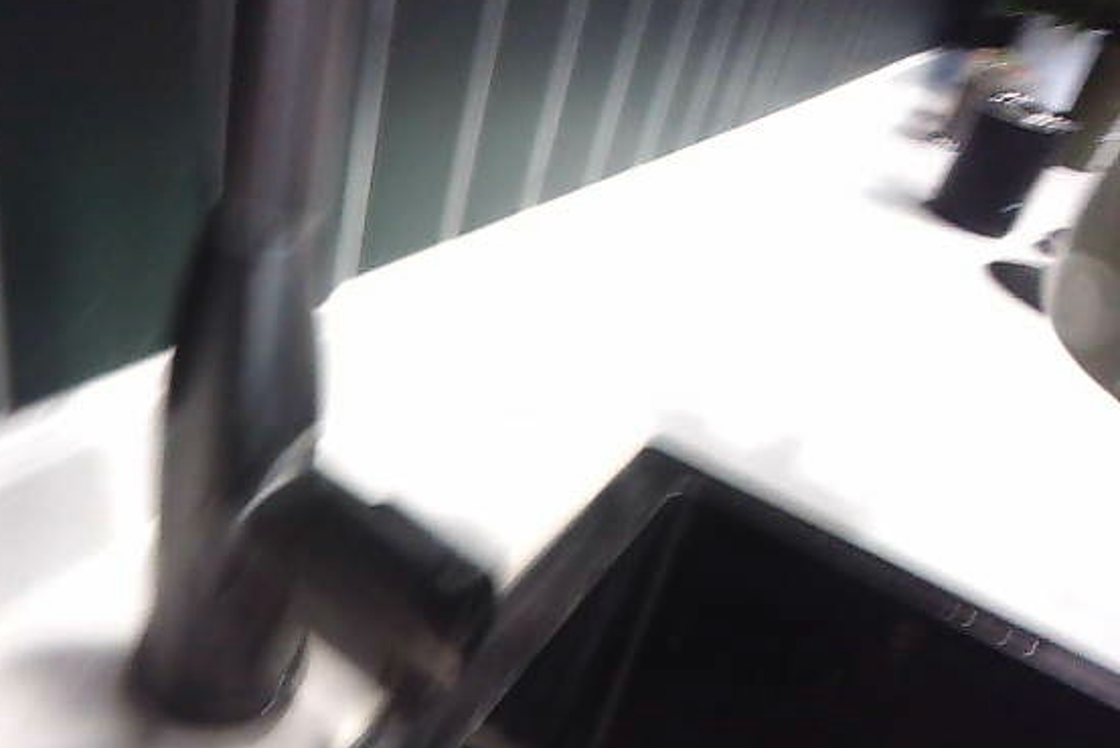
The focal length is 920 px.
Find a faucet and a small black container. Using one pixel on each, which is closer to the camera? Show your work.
Faucet: at (272, 556), depth: about 21.5 cm
Small black container: at (1013, 138), depth: about 77.7 cm
Comparison: 21.5 < 77.7
Closer to the camera: faucet
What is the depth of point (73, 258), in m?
0.25
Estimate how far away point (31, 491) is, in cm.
26.1
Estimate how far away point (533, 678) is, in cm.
31.8
